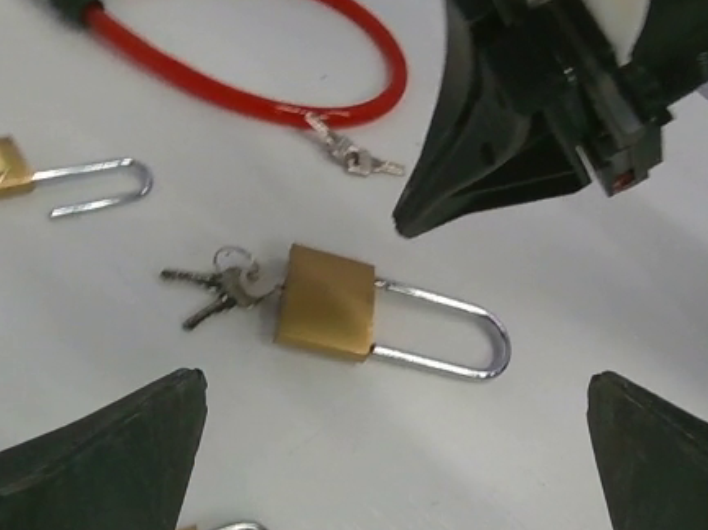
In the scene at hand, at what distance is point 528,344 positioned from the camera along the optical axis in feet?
1.152

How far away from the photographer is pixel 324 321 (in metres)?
0.302

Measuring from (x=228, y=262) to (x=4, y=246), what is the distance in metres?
0.097

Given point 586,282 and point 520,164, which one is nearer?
point 520,164

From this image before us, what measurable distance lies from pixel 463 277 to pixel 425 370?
0.072 meters

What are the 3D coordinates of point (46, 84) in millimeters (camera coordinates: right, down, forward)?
(-165, -97, 363)

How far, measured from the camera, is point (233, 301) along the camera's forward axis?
0.308 metres

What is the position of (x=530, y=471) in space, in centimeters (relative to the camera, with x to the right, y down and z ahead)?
(8.7, 10.2, 30.0)

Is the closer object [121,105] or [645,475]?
[645,475]

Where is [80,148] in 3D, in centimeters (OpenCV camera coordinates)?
(-14.0, -6.0, 34.3)

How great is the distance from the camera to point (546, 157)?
0.231 meters

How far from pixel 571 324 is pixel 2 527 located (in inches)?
13.36

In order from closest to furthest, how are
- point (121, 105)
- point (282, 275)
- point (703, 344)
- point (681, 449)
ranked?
point (681, 449)
point (282, 275)
point (121, 105)
point (703, 344)

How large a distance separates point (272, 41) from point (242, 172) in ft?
0.434

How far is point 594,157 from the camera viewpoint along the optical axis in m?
0.200

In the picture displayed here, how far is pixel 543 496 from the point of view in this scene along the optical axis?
29.4 centimetres

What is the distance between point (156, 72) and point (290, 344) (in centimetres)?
19.6

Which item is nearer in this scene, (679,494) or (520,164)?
(679,494)

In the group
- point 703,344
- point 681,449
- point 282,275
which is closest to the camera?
point 681,449

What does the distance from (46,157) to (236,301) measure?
122 millimetres

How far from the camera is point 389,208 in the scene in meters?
0.385

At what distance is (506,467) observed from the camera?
11.74 inches

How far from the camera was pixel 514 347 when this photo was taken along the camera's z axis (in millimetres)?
346
